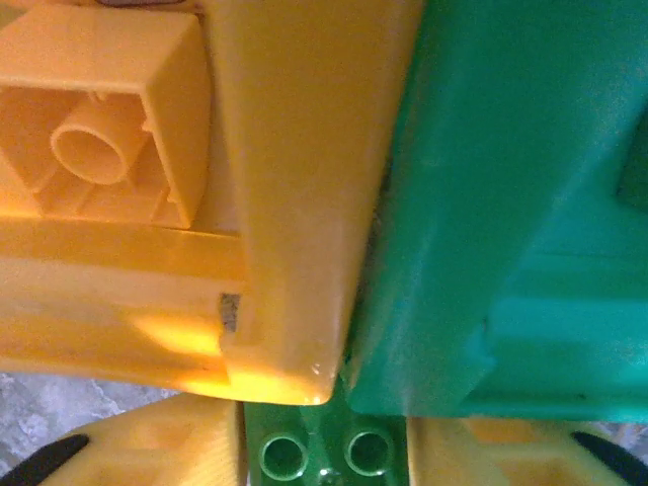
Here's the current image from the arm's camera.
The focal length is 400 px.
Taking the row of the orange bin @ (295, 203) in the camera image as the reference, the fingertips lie below it.
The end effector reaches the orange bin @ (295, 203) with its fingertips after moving 0.005 m left, 0.056 m up and 0.026 m back.
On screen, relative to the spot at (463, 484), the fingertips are higher.
